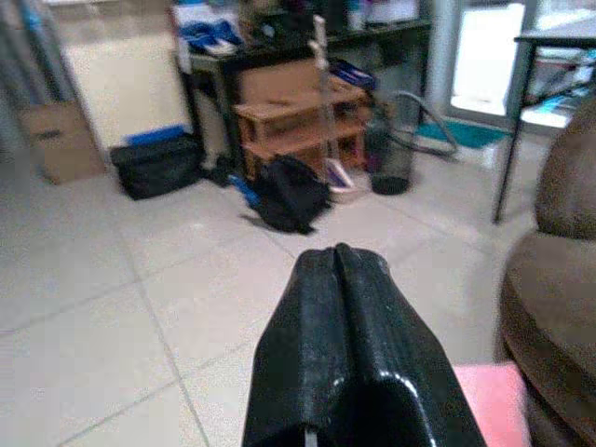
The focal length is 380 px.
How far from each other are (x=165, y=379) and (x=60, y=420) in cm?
25.0

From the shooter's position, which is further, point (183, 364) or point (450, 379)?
point (183, 364)

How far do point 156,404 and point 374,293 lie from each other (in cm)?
103.8

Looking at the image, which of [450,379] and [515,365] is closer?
[450,379]

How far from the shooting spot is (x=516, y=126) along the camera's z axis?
123.5 cm

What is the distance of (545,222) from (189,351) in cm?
95.0

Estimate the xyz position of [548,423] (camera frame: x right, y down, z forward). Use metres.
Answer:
(0.449, 0.366, 0.687)

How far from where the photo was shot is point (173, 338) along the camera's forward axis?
43.46 inches

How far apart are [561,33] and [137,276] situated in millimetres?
1551

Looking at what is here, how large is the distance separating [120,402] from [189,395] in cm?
17.4

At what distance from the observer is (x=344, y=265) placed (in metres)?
0.080

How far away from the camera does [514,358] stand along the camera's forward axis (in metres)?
0.759

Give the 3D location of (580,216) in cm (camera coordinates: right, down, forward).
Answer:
(56.4, -1.2, 76.3)

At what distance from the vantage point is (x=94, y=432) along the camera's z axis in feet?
2.908

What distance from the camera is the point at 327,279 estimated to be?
0.252 ft

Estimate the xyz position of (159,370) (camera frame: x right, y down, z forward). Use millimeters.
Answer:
(-385, 399, 1015)

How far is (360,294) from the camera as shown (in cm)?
7.0

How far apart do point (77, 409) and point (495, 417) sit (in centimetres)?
95.5

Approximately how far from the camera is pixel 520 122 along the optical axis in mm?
1224

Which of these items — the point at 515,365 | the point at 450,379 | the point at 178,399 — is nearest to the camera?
the point at 450,379

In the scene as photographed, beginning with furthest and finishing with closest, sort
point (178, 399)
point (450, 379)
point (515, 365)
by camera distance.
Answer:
point (178, 399), point (515, 365), point (450, 379)

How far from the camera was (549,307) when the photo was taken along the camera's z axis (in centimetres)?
64.4

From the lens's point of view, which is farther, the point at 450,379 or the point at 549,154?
the point at 549,154
